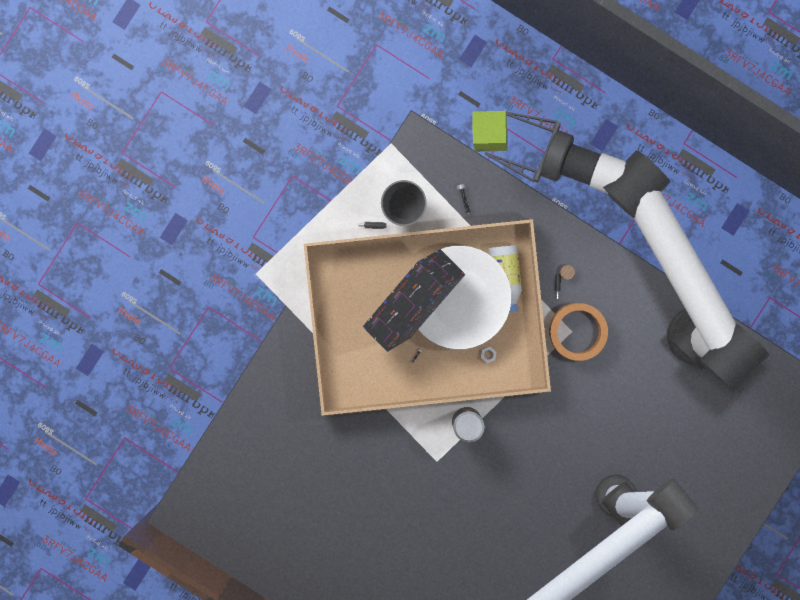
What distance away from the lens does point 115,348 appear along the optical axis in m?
4.69

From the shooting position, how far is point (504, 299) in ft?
12.96

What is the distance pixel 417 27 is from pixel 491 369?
3.174 feet

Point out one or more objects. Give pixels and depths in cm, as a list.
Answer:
- box (413,300): 383.4 cm
- cup (403,203): 400.1 cm

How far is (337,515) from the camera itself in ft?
13.18

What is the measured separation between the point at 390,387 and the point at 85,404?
3.071 feet

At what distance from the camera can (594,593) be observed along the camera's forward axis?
4017 mm

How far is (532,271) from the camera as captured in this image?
400.4 cm

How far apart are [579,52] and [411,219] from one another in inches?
32.43

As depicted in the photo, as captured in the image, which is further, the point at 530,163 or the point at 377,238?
the point at 530,163

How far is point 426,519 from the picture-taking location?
13.176ft

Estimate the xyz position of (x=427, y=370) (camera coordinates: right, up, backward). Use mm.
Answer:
(49, -125, -4007)

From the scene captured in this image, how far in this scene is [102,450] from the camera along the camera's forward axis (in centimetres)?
469.5

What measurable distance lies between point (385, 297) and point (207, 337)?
784 mm

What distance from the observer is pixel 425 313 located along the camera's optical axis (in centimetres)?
387.4

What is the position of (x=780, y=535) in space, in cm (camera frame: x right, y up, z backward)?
(78.8, -48.8, -469.3)

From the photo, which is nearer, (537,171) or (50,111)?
(537,171)
